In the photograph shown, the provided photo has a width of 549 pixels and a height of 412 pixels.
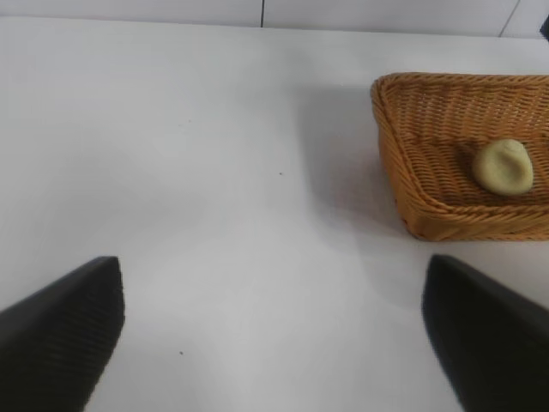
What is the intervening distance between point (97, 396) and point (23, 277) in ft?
0.425

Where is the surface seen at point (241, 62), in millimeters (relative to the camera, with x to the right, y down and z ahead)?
(-52, -180, 606)

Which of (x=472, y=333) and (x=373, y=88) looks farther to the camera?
(x=373, y=88)

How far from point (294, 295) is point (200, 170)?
0.175 metres

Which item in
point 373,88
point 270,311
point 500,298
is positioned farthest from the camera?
point 373,88

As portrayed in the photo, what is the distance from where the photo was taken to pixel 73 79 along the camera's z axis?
1.817 ft

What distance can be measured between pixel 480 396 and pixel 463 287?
0.023m

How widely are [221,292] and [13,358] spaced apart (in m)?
0.319

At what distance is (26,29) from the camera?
61.1 cm

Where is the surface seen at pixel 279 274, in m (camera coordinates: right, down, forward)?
(-0.001, 0.073, 0.406)

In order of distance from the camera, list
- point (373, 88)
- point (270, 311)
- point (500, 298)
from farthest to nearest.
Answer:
1. point (373, 88)
2. point (270, 311)
3. point (500, 298)

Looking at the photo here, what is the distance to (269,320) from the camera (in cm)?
37.4

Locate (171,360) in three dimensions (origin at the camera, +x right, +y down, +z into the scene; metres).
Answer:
(-0.084, 0.129, 0.345)

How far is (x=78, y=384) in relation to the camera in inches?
3.93

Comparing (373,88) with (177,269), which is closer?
(177,269)

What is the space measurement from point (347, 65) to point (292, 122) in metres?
0.148

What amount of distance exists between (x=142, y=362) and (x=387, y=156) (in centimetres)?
28.7

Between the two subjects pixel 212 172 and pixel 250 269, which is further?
pixel 212 172

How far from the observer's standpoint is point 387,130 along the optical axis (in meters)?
0.428

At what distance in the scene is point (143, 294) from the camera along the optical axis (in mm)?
379

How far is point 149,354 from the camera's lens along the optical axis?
13.64 inches

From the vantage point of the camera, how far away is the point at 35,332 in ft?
0.270

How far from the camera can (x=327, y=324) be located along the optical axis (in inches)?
14.85
